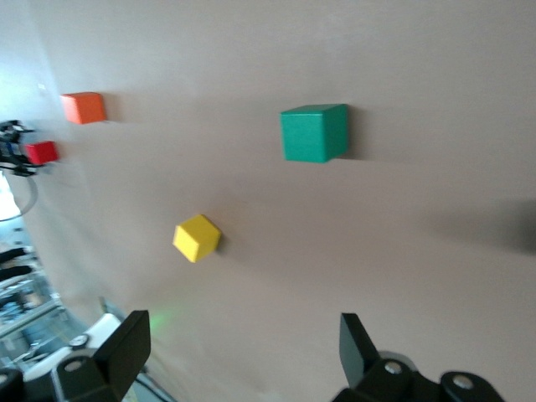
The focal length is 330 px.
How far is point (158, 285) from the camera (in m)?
0.752
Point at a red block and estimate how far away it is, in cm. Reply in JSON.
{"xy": [42, 152], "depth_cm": 81.0}
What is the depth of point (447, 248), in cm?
31.5
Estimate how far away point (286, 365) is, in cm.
55.3
